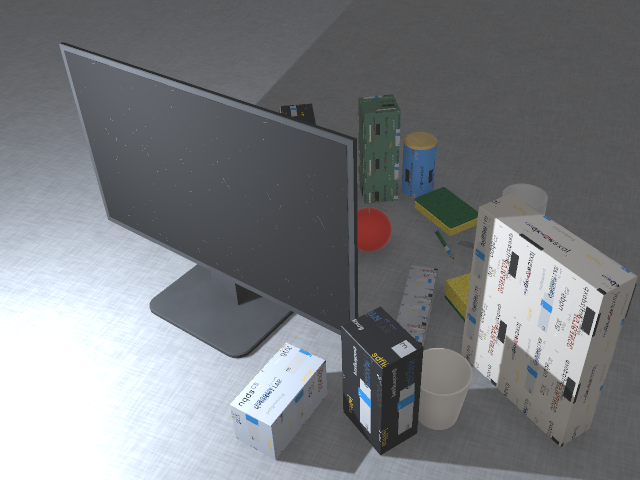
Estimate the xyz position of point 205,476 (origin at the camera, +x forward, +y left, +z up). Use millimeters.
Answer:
(950, 154, -318)

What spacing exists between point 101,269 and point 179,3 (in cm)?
138.6

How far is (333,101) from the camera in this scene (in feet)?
5.862

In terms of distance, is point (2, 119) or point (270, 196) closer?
point (270, 196)

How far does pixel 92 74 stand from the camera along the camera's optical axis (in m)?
1.075

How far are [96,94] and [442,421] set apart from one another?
2.340 ft

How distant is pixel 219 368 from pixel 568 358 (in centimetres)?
51.8

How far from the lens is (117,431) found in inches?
39.90

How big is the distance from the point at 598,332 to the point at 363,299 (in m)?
0.454

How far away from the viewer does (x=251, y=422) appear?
3.095 feet

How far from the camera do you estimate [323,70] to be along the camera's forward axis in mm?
1932

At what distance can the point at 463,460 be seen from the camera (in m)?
0.954

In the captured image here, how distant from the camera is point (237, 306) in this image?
1.194 metres

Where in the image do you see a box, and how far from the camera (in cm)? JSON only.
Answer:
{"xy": [379, 148], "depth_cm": 135.5}

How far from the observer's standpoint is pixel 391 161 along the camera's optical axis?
4.516 ft

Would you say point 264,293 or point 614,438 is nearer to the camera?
point 614,438

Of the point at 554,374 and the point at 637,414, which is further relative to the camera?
the point at 637,414

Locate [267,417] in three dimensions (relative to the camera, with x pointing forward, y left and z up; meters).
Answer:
(0.929, 0.069, -0.233)

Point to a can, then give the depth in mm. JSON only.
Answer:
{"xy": [419, 164], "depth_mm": 1383}
